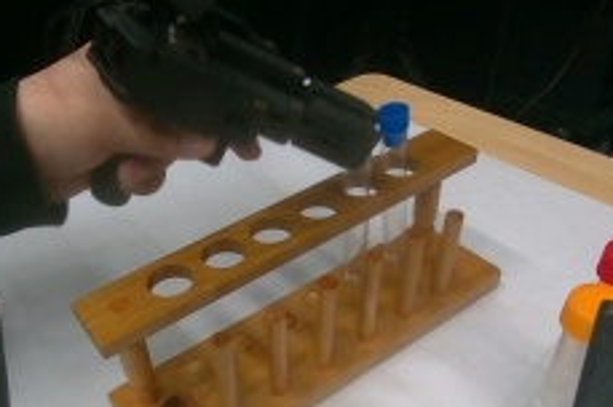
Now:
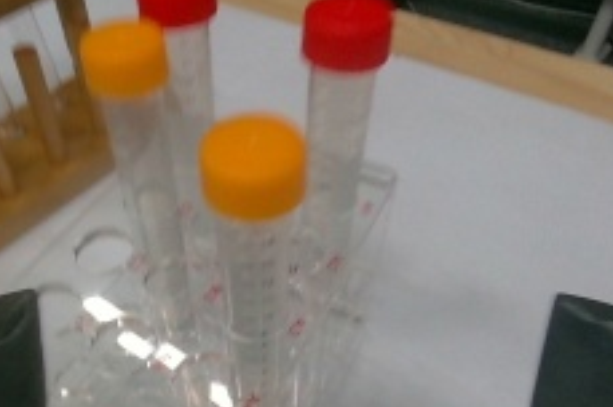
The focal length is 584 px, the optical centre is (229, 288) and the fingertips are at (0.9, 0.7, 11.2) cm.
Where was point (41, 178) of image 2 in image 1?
[391, 323]
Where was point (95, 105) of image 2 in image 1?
[442, 272]
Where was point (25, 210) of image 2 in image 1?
[379, 351]
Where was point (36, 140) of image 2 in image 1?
[392, 291]
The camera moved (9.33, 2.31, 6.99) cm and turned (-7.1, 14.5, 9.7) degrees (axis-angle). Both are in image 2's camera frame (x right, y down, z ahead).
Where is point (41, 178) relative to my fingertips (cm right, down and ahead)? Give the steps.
Match in image 1: (391, 323)
Lens distortion: small
Without the rotation = (391, 323) rotated by (7.1, -14.5, -9.7) degrees = (237, 236)
Parallax in x = 237 − 41 = 196 px
Pixels from centre = 237 − 229 = 8 px
Depth = (focal length × move right − pixels from centre × move ahead) ÷ parallax = (584 × 9.33 − 8 × 6.99) ÷ 196 = (5448.72 − 55.92) ÷ 196 = 5392.8 ÷ 196 = 27.5 cm
Right of the camera = (x − centre x) × depth ÷ focal length = (41 − 229) × 27.5 ÷ 584 = -8.9 cm
Down from the camera = (y − centre y) × depth ÷ focal length = (178 − 288) × 27.5 ÷ 584 = -5.2 cm
Offset = (right, down, depth) − fingertips = (-8.9, -5.2, 27.5) − (0.9, 0.7, 11.2) = (-9.8, -5.9, 16.3) cm
Between the fingers? no
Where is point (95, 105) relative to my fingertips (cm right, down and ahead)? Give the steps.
Match in image 1: (442, 272)
Lens distortion: small
Without the rotation = (442, 272) rotated by (7.1, -14.5, -9.7) degrees = (277, 180)
Parallax in x = 277 − 95 = 182 px
Pixels from centre = 277 − 229 = 48 px
Depth = (focal length × move right − pixels from centre × move ahead) ÷ parallax = (584 × 9.33 − 48 × 6.99) ÷ 182 = (5448.72 − 335.52) ÷ 182 = 5113.2 ÷ 182 = 28.1 cm
Right of the camera = (x − centre x) × depth ÷ focal length = (95 − 229) × 28.1 ÷ 584 = -6.4 cm
Down from the camera = (y − centre y) × depth ÷ focal length = (105 − 288) × 28.1 ÷ 584 = -8.8 cm
Offset = (right, down, depth) − fingertips = (-6.4, -8.8, 28.1) − (0.9, 0.7, 11.2) = (-7.3, -9.5, 16.9) cm
Between the fingers? no
